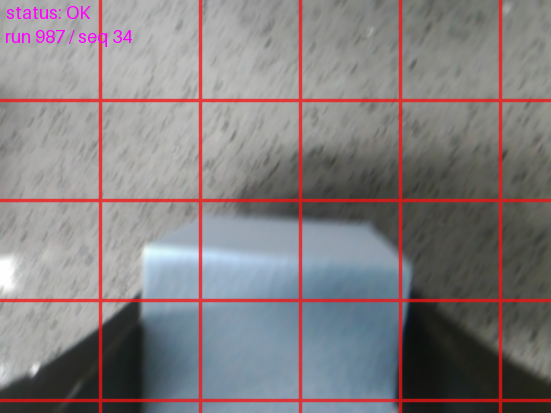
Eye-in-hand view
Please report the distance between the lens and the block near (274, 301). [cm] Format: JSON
{"result_cm": 8.8}

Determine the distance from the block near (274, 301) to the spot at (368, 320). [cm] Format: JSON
{"result_cm": 2.0}

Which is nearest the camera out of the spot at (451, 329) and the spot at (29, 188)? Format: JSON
{"result": "spot at (451, 329)"}

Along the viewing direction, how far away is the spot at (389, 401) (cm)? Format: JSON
{"result_cm": 8.8}

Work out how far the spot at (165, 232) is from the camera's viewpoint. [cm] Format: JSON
{"result_cm": 17.8}

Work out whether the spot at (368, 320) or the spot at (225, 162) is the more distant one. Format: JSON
{"result": "spot at (225, 162)"}

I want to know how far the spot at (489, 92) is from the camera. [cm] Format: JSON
{"result_cm": 15.3}

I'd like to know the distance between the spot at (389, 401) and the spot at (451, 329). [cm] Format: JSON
{"result_cm": 2.0}

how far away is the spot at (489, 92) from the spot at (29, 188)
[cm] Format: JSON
{"result_cm": 19.0}

